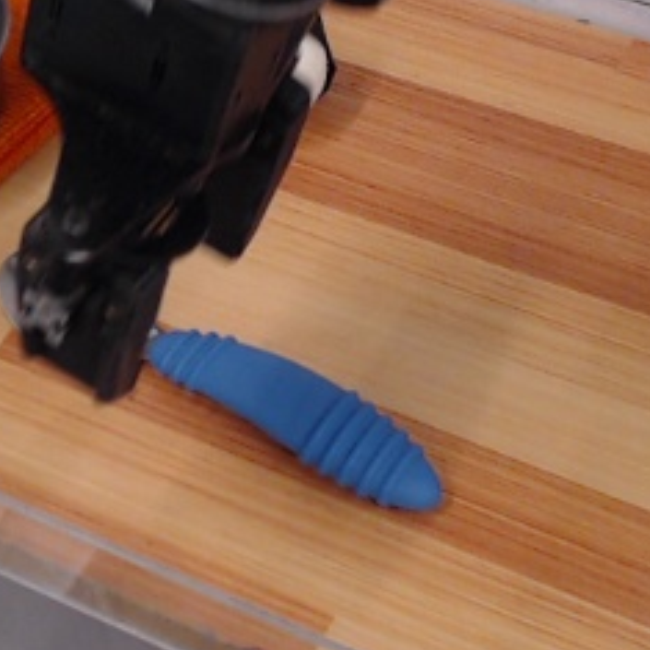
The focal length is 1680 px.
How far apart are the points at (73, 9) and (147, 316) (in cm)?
6.4
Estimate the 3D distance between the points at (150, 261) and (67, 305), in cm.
2.0
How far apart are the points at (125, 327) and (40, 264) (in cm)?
2.2
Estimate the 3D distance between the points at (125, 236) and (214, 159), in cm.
2.4
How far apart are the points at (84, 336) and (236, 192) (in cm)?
5.8
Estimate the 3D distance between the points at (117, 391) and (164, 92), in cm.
7.1
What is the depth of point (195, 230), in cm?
41.3
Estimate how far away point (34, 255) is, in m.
0.339
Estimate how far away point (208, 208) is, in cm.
40.6
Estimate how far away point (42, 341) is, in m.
0.370
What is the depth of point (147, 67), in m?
0.330
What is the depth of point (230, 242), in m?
0.410
